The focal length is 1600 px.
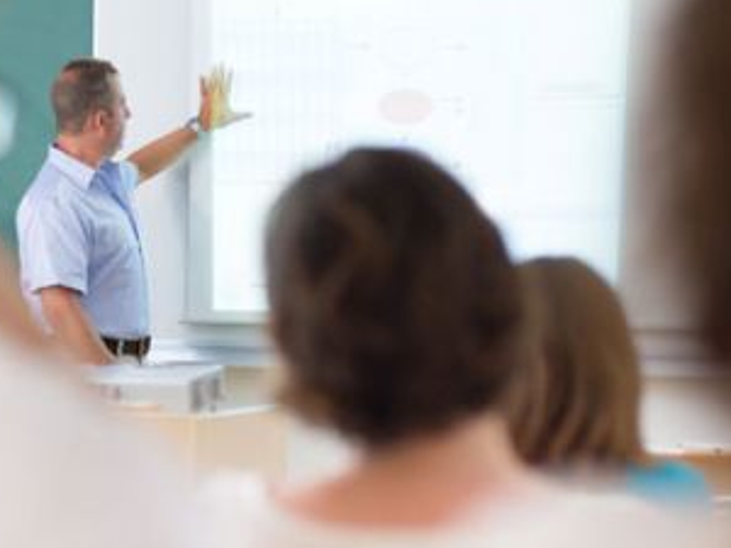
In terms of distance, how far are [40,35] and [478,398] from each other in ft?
12.7

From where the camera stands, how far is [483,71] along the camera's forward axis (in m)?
4.90

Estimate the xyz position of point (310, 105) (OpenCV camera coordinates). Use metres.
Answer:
(-0.17, -0.53, 5.00)

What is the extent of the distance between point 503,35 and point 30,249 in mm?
1585

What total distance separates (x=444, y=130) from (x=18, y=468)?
166 inches

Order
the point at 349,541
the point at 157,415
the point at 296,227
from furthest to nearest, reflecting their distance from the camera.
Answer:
1. the point at 157,415
2. the point at 296,227
3. the point at 349,541

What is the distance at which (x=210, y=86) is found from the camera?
16.6 feet

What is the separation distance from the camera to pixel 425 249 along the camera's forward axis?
1.66 meters

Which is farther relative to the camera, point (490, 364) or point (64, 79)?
point (64, 79)

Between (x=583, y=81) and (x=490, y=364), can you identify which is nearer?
(x=490, y=364)

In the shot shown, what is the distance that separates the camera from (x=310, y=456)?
502 centimetres

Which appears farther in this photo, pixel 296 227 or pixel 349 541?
pixel 296 227

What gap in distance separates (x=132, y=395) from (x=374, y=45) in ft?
6.28

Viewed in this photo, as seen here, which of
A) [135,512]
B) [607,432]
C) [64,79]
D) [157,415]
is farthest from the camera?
[64,79]

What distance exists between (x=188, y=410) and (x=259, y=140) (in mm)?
1849

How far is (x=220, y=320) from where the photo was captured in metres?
5.11

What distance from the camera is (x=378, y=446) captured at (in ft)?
5.41

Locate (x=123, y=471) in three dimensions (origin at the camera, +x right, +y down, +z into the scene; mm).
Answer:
(-125, 102, 820)

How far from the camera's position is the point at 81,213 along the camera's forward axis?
16.0 ft

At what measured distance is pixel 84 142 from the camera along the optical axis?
483 centimetres

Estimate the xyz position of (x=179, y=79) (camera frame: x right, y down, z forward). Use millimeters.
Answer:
(-601, -629, 5138)

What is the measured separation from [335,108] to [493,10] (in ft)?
1.87

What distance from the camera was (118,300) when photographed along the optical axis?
4.96 meters
